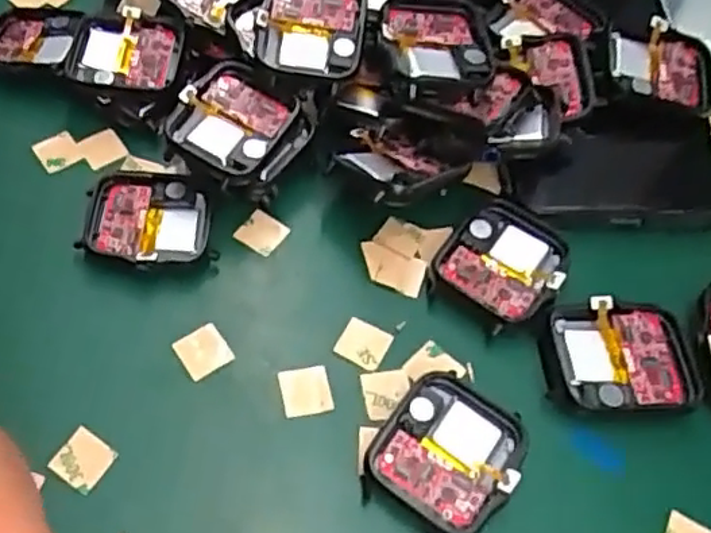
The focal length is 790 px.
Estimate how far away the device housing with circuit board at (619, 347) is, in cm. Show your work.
Endpoints: (539, 354), (690, 354)
Physical size ≈ 4.7 cm
Size in the image = 690 − 539 = 151 px
Distance from the camera = focal length × physical size / size in the image = 790 × 4.7 / 151 = 24.6 cm
